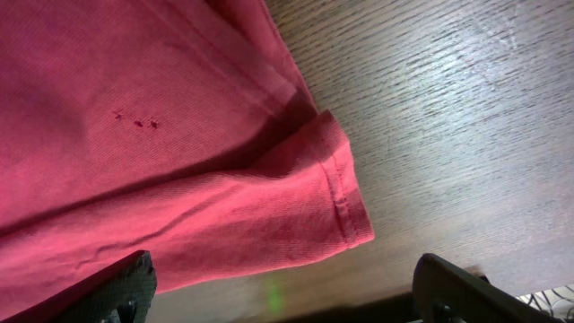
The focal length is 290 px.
1. From the camera's point of view, is the point at (226,157) or the point at (203,34) farther away?
the point at (226,157)
2. From the camera's point of view, is the point at (19,188) or the point at (302,129) farther away?
the point at (19,188)
3. The point at (491,92) — depth?
about 12.8 cm
4. Does the gap between the lens and the point at (255,134) exceed 20 cm?
no
5. is the point at (516,127) closer than 6 cm to the camera
no
6. How long would a straight line from the point at (203,34) to the point at (302,129) be?
about 5.0 cm
7. How far would I have to move to get from the point at (226,157) to the point at (255,134) in a straight line?
about 1.7 cm
